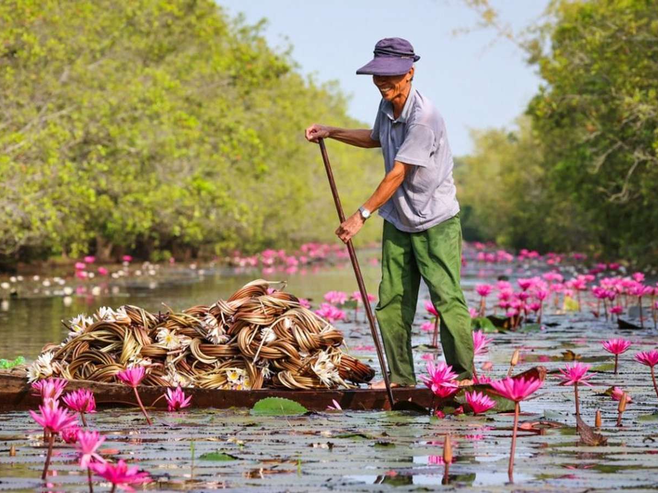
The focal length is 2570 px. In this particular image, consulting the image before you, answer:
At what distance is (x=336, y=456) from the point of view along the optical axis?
36.7 feet

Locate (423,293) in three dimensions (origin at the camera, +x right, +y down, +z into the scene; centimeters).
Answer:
(192, 96, 5223)

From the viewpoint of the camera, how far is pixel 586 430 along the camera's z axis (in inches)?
466

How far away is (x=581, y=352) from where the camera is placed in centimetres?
2261

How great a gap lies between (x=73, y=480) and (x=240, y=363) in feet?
18.7

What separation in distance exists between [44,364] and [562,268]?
2526 inches

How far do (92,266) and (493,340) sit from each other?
52.6 m

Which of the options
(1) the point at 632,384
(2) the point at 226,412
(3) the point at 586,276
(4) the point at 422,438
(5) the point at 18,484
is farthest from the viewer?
(3) the point at 586,276

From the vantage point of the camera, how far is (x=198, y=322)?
15927mm

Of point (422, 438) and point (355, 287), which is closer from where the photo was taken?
point (422, 438)

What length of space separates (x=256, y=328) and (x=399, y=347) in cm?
87

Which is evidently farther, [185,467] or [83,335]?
[83,335]

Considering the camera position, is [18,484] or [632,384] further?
[632,384]

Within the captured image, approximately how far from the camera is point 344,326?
102 feet

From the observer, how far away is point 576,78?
71.1 m

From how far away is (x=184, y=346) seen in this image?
619 inches

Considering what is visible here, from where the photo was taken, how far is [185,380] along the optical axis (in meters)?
15.4

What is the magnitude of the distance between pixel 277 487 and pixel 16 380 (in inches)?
224

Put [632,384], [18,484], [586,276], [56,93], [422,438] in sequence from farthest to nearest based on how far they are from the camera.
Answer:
[56,93], [586,276], [632,384], [422,438], [18,484]

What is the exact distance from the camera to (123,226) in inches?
2973

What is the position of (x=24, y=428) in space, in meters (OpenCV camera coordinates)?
(-1.57, 0.94, 13.25)

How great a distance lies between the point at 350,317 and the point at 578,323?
16.1 ft

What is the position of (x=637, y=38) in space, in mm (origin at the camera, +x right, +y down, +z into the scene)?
(6940, -4682, 57857)
